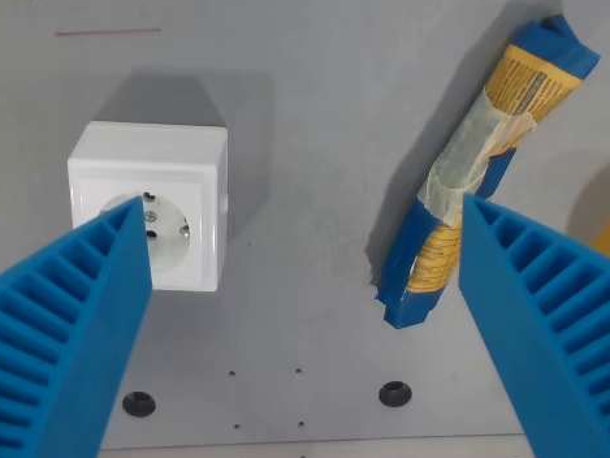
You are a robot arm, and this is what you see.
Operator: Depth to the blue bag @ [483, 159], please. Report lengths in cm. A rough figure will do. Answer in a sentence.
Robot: The depth of the blue bag @ [483, 159] is 34 cm.
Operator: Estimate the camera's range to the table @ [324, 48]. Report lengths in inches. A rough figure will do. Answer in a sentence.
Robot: The table @ [324, 48] is at a depth of 14 in.
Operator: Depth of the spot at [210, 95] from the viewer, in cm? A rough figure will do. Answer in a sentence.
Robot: Looking through the camera, the spot at [210, 95] is about 36 cm away.
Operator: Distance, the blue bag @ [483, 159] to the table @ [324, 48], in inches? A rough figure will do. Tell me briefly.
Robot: Straight-line distance, the blue bag @ [483, 159] to the table @ [324, 48]: 3 in.
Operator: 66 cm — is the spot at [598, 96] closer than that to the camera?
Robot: yes
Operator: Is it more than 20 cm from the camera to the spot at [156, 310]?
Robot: yes
